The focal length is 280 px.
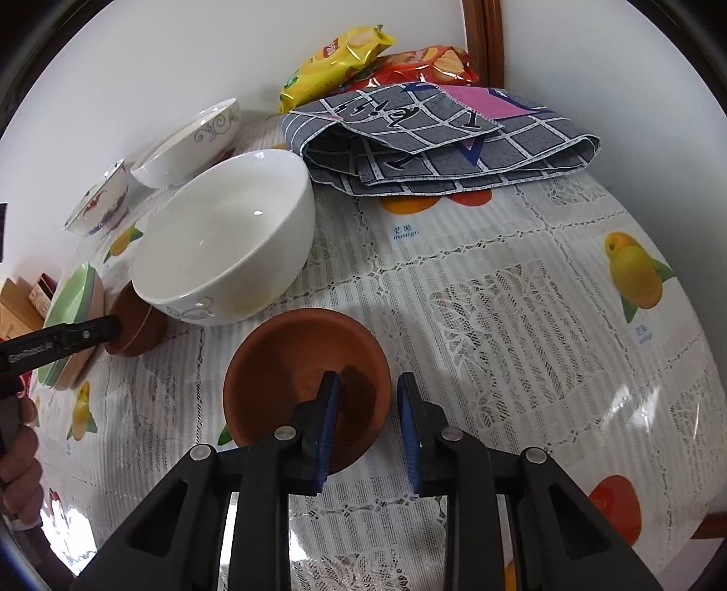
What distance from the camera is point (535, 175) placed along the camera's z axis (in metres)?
0.173

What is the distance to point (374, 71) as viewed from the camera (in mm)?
274

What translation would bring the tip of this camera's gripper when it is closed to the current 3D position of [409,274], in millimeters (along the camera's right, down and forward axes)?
(22, -57, 29)

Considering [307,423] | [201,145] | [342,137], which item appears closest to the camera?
[307,423]

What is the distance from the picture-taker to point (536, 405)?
0.109 meters

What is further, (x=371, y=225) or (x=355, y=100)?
(x=355, y=100)

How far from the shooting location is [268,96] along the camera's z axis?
366 millimetres

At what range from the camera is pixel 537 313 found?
0.131 meters

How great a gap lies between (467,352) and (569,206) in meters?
0.151

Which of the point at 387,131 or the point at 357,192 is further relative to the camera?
the point at 387,131

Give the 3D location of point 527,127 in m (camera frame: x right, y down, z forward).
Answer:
(0.134, -0.155, 0.172)

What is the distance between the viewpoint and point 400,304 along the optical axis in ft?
0.490

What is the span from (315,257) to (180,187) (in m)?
0.294

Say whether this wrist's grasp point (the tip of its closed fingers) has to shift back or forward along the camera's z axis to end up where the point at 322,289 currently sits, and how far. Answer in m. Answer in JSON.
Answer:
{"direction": "forward", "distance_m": 0.035}

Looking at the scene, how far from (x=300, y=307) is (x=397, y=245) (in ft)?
0.229

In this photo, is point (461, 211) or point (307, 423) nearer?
point (307, 423)

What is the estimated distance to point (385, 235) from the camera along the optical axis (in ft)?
0.579

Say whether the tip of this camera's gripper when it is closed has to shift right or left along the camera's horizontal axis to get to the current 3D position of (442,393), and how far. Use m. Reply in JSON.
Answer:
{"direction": "right", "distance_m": 0.032}

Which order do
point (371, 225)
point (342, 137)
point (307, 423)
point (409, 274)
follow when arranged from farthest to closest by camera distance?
point (342, 137) → point (371, 225) → point (409, 274) → point (307, 423)

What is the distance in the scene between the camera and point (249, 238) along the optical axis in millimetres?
177

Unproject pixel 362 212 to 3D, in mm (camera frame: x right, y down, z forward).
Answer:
(-5, -69, 190)

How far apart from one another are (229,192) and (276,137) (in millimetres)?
206

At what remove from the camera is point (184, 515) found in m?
0.040

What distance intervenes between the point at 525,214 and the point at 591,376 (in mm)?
117

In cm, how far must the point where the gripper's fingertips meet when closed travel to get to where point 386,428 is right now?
2.1

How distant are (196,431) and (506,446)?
163mm

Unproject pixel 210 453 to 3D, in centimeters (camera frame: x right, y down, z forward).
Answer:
(-4.6, 4.1, 6.4)
